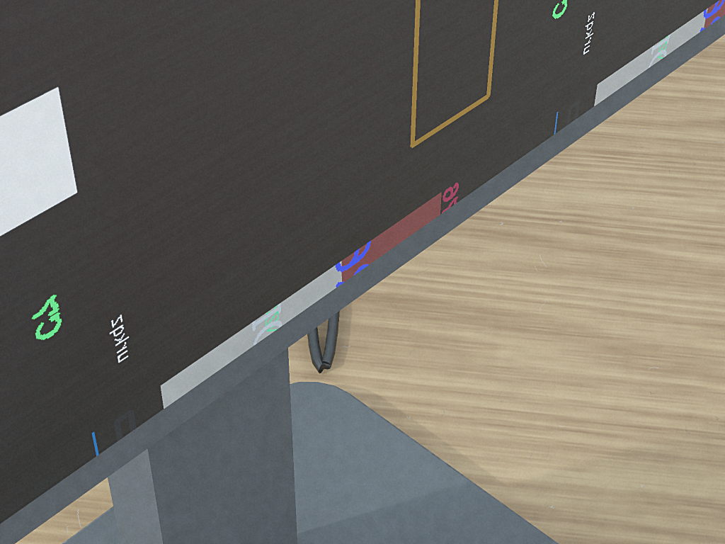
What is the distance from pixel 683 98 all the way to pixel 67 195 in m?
0.52

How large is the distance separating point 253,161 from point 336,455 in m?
0.23

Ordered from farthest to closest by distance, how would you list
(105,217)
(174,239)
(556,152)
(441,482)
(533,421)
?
(533,421), (441,482), (556,152), (174,239), (105,217)

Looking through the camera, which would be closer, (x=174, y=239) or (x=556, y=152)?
(x=174, y=239)

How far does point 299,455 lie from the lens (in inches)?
21.02

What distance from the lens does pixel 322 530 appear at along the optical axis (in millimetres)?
507

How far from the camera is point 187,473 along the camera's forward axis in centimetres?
39.6

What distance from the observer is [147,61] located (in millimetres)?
287

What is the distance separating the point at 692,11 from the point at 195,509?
0.813ft

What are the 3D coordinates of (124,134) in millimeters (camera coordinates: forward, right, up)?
(292, -52, 30)

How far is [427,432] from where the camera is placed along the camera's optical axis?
21.90 inches

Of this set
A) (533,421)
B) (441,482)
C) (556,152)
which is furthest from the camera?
(533,421)

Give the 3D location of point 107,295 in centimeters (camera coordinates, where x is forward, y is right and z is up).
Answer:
(31.4, -6.0, -0.6)

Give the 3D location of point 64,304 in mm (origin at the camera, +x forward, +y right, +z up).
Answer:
(304, -68, -8)

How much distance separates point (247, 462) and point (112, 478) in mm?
42

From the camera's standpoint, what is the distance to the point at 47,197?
0.932ft

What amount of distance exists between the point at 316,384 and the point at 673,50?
201 mm

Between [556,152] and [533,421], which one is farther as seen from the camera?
[533,421]

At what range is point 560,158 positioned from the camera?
2.280 feet

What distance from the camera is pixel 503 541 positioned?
1.652 ft

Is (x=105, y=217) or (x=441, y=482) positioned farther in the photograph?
(x=441, y=482)

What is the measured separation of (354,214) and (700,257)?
30.9 centimetres

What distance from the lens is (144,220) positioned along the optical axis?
311 mm
